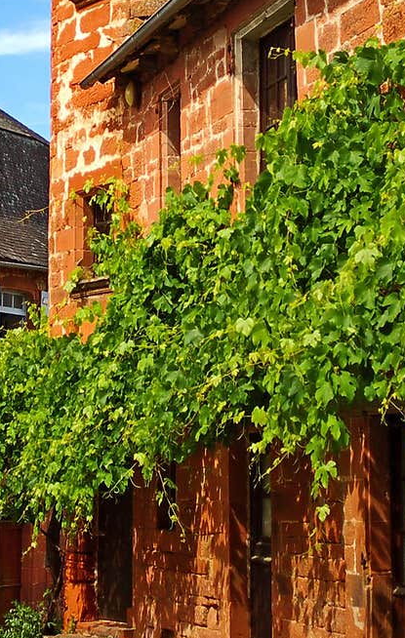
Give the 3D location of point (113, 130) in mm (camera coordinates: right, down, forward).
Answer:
(-856, -1821, 14149)

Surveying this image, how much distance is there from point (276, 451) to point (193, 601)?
1.92m

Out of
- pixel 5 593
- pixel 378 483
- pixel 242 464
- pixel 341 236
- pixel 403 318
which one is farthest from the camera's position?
pixel 5 593

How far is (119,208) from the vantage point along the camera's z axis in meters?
13.6

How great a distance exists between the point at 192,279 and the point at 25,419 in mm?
3023

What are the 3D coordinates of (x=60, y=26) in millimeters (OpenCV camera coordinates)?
(-1459, -3015, 15044)

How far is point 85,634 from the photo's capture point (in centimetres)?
1406

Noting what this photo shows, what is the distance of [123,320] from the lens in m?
11.2

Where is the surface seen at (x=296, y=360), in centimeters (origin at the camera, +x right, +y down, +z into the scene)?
(45, 20, 721)

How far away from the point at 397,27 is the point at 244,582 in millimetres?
4798

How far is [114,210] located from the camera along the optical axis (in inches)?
546

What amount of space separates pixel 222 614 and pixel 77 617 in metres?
3.48

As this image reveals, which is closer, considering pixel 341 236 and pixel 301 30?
pixel 341 236

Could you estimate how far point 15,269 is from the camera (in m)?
21.4

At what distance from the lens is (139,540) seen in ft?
44.1

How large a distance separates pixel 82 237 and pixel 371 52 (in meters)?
7.05

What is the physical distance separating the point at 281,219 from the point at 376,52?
1.15 m

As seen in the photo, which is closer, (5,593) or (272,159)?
(272,159)

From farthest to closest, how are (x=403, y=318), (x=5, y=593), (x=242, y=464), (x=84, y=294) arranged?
(x=5, y=593) > (x=84, y=294) > (x=242, y=464) > (x=403, y=318)

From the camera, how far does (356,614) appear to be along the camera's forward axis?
9.66 metres

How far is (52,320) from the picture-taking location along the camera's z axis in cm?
1420

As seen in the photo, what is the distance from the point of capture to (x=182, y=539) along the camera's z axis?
12.5 m

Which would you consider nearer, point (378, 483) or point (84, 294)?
point (378, 483)
